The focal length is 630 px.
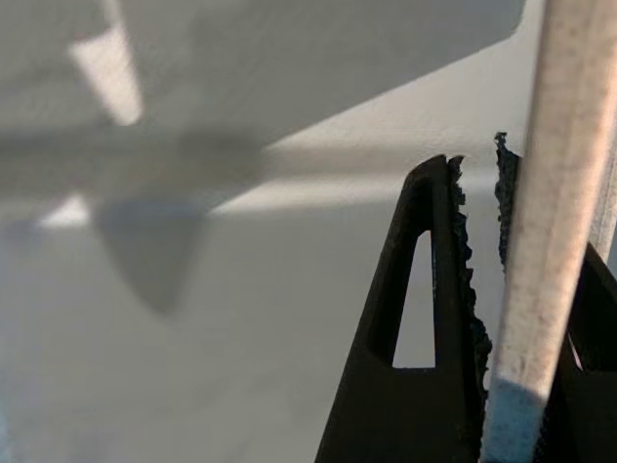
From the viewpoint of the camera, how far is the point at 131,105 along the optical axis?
1.178ft

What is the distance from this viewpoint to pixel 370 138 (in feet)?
1.539

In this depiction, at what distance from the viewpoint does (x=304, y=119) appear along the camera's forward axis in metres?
0.425

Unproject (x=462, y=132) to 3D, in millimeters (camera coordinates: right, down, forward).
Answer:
(132, -86, 526)

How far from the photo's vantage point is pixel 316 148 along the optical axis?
0.444 m

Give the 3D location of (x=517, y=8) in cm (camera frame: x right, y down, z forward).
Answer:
(16.2, -17.5, 46.4)

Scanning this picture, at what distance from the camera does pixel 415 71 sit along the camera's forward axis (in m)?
0.455

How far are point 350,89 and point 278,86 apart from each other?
0.191 feet

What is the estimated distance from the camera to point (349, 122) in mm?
449

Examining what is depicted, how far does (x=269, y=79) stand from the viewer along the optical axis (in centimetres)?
39.1

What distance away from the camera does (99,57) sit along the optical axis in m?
0.332

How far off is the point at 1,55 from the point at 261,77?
0.443 ft

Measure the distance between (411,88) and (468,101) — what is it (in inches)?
2.85

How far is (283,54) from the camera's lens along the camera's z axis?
1.259ft

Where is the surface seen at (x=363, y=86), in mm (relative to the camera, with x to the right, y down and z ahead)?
(39, -101, 435)
